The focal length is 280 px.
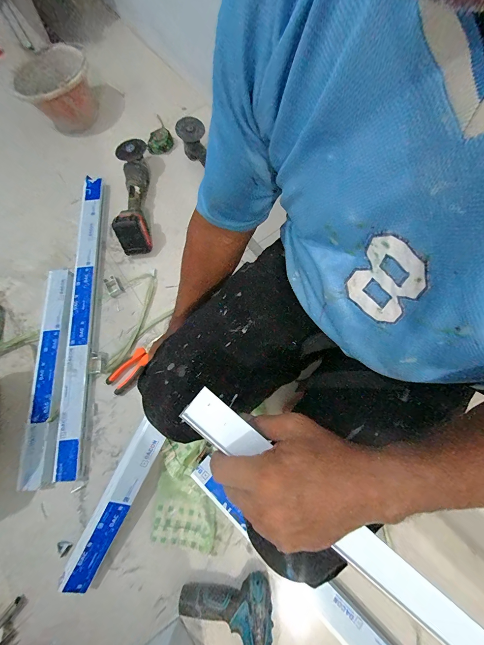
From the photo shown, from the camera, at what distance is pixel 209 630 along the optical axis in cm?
59.4

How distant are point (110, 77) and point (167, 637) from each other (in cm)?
160.2

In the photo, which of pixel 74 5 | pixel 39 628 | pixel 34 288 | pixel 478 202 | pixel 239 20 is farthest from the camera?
pixel 74 5

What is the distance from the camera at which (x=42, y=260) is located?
1087 mm

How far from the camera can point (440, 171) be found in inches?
6.26

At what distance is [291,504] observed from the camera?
21.8 centimetres

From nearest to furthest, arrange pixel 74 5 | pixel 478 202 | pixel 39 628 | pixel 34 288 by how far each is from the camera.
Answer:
pixel 478 202
pixel 39 628
pixel 34 288
pixel 74 5

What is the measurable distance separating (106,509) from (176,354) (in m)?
0.476

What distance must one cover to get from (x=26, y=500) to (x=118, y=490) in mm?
273

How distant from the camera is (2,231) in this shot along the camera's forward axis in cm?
104.7

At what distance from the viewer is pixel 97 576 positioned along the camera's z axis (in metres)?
0.637

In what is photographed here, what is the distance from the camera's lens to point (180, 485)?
2.202ft

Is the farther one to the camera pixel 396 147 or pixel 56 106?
pixel 56 106

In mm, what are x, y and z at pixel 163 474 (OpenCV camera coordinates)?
(-193, 371, 690)

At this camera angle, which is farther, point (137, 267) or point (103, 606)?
point (137, 267)

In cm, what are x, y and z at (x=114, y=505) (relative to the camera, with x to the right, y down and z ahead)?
(-27.9, 40.1, 61.8)

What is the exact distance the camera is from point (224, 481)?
24.3 cm

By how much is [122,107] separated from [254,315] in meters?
1.171

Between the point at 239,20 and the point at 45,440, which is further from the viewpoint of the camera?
the point at 45,440

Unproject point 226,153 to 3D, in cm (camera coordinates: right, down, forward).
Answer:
(-1.8, -18.9, 31.6)

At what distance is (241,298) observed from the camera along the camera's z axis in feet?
1.309

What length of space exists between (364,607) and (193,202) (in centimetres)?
114.8

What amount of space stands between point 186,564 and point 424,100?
2.801ft
